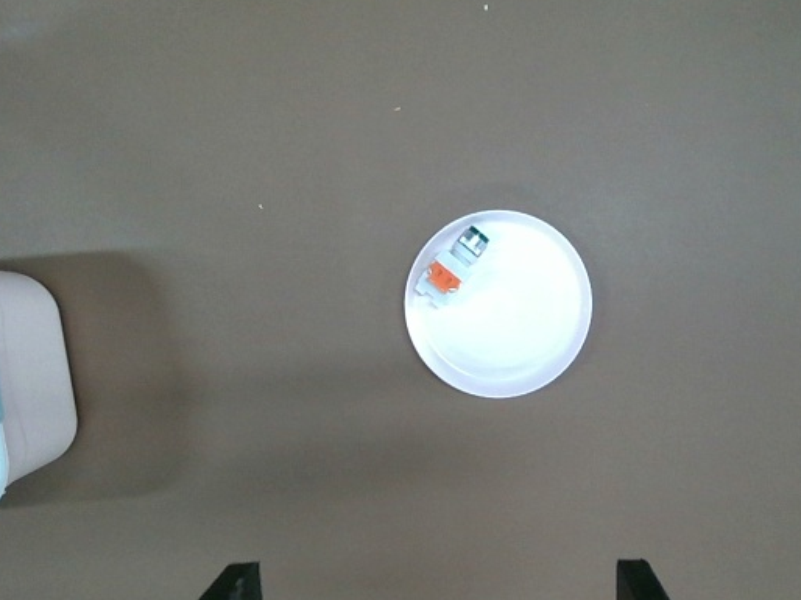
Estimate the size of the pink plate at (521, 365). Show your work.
Real size ≈ 18.7 cm
Opposite edges: (404, 304), (592, 304)
Size in the image = 592 − 404 = 188 px
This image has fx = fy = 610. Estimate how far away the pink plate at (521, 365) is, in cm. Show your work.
Distance from the camera = focal length × real size / size in the image = 610 × 18.7 / 188 = 60.7 cm
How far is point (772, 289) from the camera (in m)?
0.60
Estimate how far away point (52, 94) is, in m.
0.59
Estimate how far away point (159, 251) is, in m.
0.61
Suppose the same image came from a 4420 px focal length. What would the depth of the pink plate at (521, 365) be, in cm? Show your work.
Distance from the camera = focal length × real size / size in the image = 4420 × 18.7 / 188 = 439.6 cm
